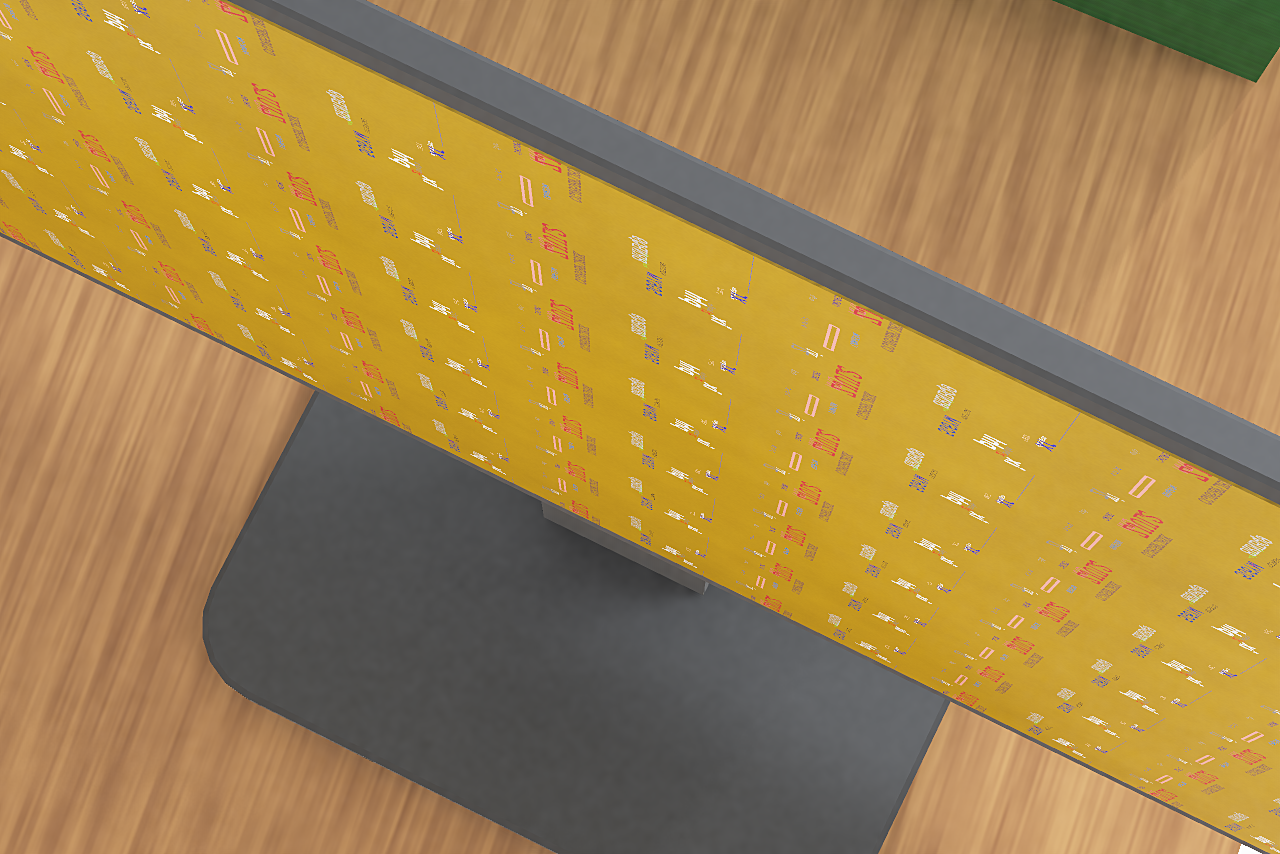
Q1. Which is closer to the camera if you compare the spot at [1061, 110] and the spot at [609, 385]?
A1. The spot at [609, 385] sits closer.

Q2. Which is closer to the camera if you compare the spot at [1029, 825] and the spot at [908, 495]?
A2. The spot at [908, 495] sits closer.

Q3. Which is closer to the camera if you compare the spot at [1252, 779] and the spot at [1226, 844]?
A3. The spot at [1252, 779] sits closer.

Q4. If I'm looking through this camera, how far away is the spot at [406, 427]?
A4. Close to 85.1 centimetres.

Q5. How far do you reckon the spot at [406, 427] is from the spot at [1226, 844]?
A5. About 29.4 centimetres, straight-line.

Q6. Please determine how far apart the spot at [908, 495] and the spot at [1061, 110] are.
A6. Looks like 40.4 centimetres.

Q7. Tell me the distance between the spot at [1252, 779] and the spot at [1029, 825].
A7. Estimated: 21.9 centimetres.

